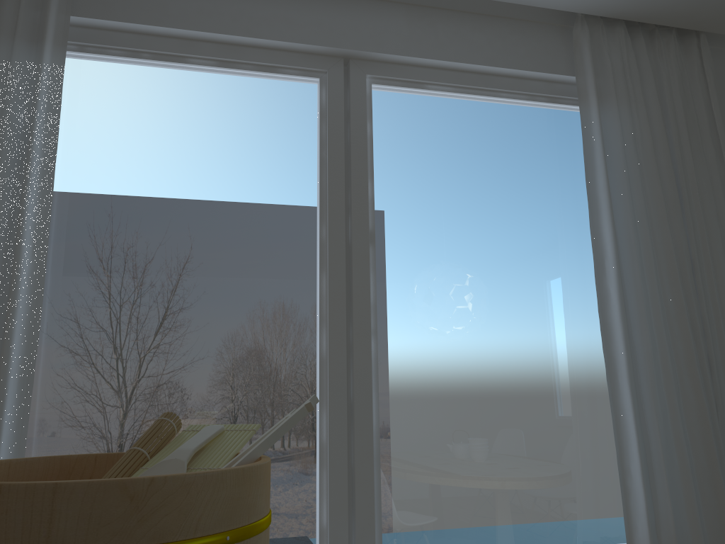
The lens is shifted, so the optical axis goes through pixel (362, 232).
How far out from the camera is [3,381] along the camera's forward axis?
5.78 ft

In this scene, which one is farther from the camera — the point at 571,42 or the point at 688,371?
the point at 571,42

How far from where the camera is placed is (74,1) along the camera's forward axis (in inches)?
86.4

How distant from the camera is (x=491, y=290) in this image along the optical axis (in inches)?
94.4

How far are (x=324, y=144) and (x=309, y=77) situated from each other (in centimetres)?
28

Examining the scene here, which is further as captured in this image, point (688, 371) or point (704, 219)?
point (704, 219)

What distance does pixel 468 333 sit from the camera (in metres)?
2.33

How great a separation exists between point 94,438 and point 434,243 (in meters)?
1.33

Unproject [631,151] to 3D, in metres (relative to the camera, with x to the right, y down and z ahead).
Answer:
(1.08, -0.32, 2.51)

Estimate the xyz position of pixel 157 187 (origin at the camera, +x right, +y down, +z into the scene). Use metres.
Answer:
(-0.72, -0.16, 2.19)

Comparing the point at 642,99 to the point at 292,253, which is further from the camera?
the point at 642,99

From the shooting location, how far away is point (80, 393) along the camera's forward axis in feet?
6.43

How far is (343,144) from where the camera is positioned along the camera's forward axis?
7.77 feet

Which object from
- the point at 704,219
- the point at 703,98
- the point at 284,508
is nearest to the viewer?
the point at 284,508

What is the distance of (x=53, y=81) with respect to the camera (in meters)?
2.07

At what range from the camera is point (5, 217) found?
191 centimetres

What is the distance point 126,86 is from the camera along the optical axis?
226 centimetres

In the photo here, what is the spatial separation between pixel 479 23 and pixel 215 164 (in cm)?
124

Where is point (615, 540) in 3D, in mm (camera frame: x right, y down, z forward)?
(912, 1108, 2258)

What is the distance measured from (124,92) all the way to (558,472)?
2.08 m

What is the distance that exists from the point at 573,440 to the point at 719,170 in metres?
1.29

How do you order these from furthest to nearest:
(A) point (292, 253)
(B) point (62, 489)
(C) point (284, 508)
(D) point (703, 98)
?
1. (D) point (703, 98)
2. (A) point (292, 253)
3. (C) point (284, 508)
4. (B) point (62, 489)

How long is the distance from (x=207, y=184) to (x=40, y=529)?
178 cm
